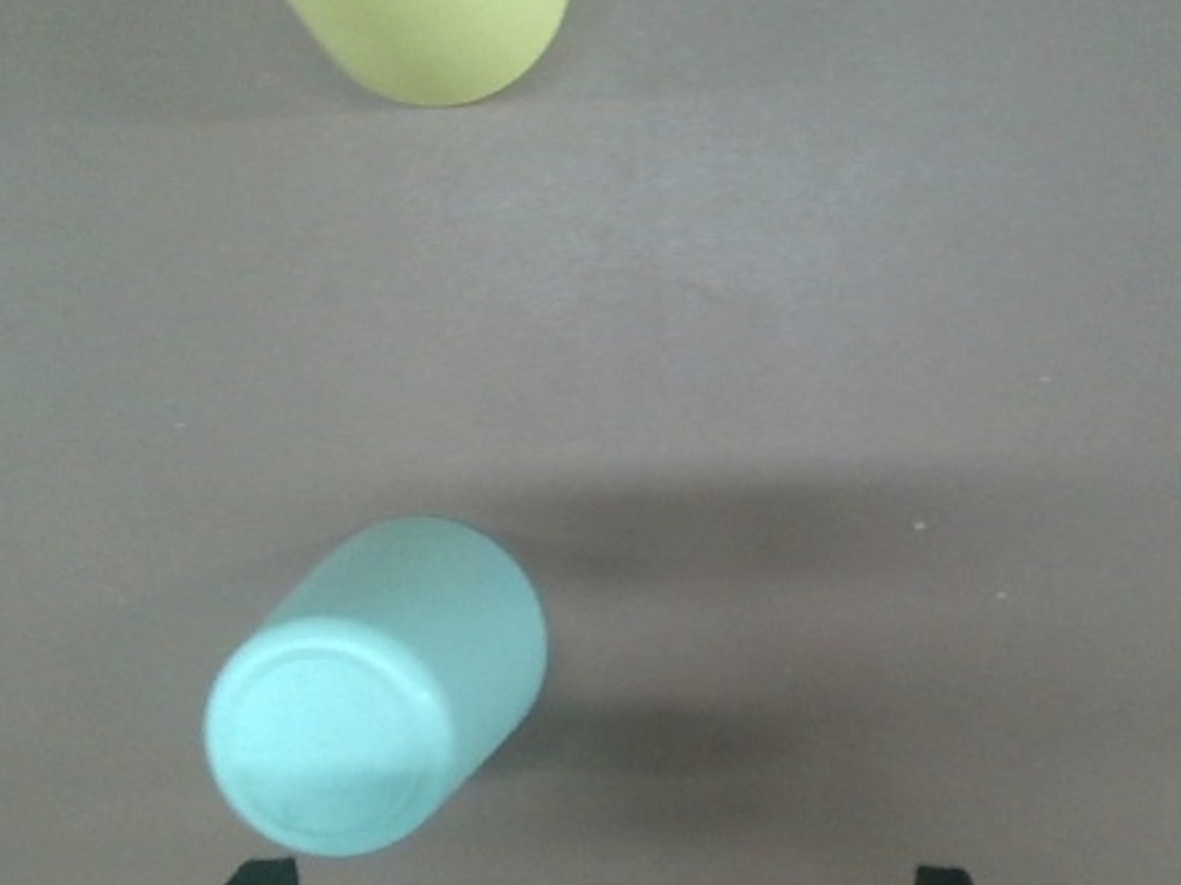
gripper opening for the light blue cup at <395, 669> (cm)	5.9
